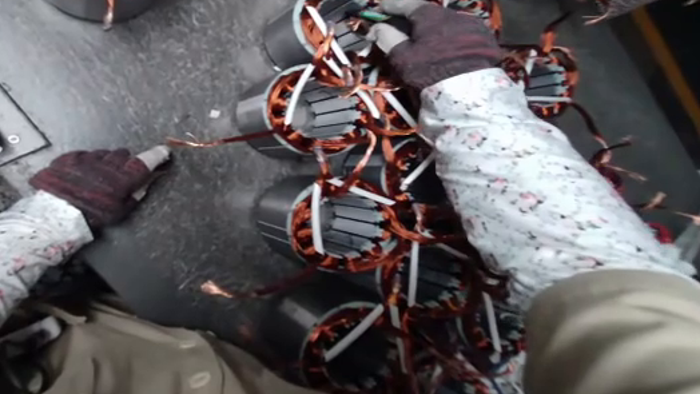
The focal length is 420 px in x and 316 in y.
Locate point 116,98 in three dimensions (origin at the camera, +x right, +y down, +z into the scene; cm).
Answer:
(-24.1, -13.5, 38.1)

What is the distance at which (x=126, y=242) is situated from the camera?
41.3 cm

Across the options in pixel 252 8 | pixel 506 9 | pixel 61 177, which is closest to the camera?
pixel 61 177

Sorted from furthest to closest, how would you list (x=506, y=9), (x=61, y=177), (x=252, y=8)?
(x=506, y=9), (x=252, y=8), (x=61, y=177)

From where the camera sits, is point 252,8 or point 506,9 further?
point 506,9

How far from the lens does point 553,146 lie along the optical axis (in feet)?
1.199

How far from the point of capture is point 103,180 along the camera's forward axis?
0.338 m

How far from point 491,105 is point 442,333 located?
33.7 cm

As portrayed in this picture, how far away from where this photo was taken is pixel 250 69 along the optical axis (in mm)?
463

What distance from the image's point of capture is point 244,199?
48.4cm

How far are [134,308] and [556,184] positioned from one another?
1.366 ft

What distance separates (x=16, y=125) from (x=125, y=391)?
0.304m

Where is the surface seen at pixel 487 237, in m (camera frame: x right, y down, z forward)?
(0.099, 0.037, 0.379)

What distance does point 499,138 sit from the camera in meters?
0.371

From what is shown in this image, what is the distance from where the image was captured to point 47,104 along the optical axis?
0.348m

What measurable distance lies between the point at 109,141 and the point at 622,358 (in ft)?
1.394

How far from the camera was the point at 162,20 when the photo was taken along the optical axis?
0.393m

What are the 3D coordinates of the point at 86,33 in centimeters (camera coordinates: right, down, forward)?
(-26.3, -21.9, 34.9)

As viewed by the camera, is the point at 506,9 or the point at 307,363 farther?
the point at 506,9

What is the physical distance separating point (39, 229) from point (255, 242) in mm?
245

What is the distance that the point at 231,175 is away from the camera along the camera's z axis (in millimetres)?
470

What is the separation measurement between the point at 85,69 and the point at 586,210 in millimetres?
451
